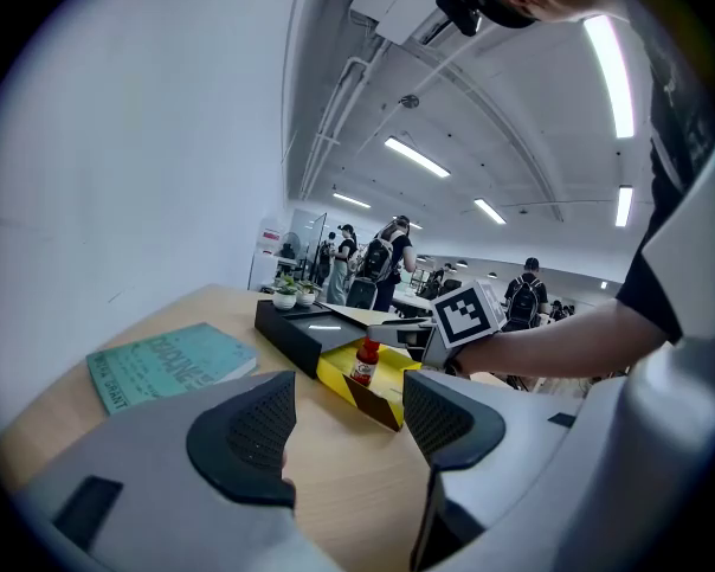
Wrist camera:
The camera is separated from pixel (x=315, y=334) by 39.2 cm.
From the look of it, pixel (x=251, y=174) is 104.9 cm from the camera.
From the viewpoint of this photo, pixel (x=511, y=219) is 423.1 cm away.
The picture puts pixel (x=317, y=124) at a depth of 260.2 cm.
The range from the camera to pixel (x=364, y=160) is 397.2 cm.
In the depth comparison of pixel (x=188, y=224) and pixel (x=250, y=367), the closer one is pixel (x=250, y=367).
